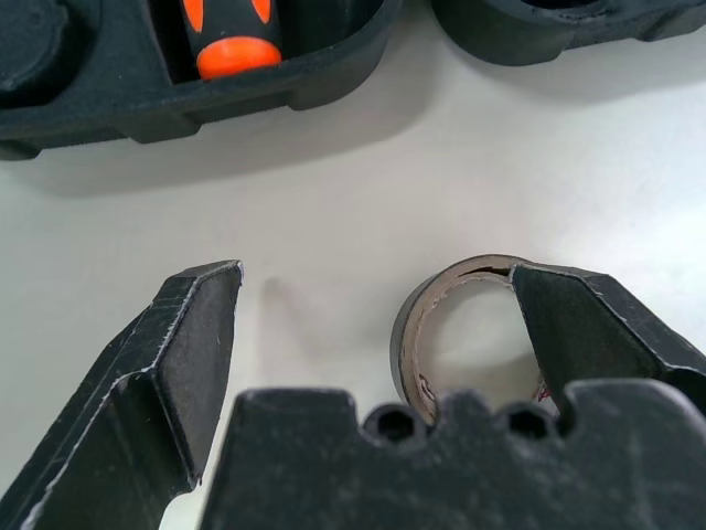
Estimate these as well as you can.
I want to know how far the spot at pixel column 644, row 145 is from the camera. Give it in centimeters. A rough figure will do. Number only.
13
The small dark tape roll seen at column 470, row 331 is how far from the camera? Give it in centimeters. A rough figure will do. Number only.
12
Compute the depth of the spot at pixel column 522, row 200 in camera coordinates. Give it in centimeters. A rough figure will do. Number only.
12
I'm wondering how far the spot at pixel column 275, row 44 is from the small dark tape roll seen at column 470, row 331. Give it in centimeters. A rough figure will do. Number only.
9
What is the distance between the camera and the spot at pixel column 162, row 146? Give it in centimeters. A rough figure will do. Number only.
12
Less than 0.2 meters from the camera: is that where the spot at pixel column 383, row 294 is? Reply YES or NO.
YES
